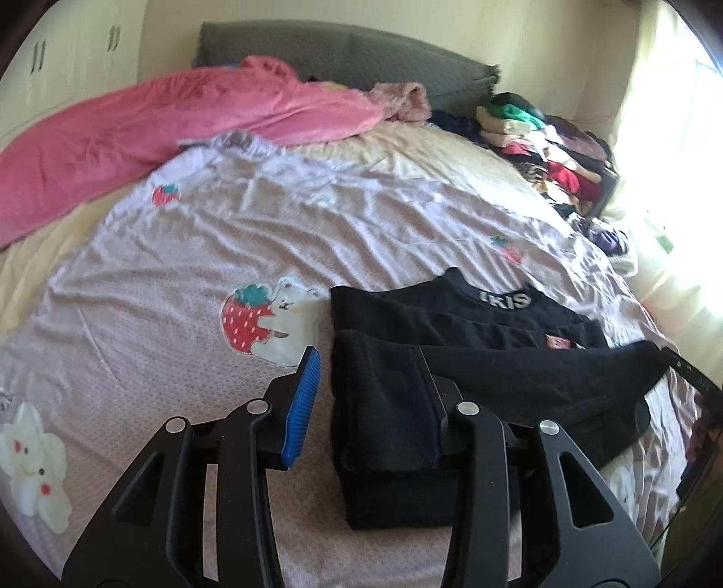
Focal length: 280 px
Question: Estimate the distance between the camera and the spot at column 379, row 157. Measure in cm. Roughly is fine. Number only.
Answer: 70

Question: How much distance separates the camera from the lilac bedspread seen at column 181, row 281? Measure in cm. Roughly is fine. Number only.
Answer: 23

Question: Depth estimate for the spot at column 244, row 431, please. Measure in cm. Roughly is fine. Number only.
Answer: 6

Question: The spot at column 406, row 131 nearer to the lens than the spot at column 334, row 65?
Answer: yes

Question: Estimate the camera's range to the spot at column 401, row 79. Measure in cm. Roughly is fine. Number only.
Answer: 145

Question: am i right that the spot at column 496, row 81 is further from camera than the spot at column 199, row 158
Answer: yes

Question: How far is the spot at column 379, row 157 located from the lilac bedspread seen at column 181, row 281? Measure in cm. Roughly is fine. Number only.
Answer: 63

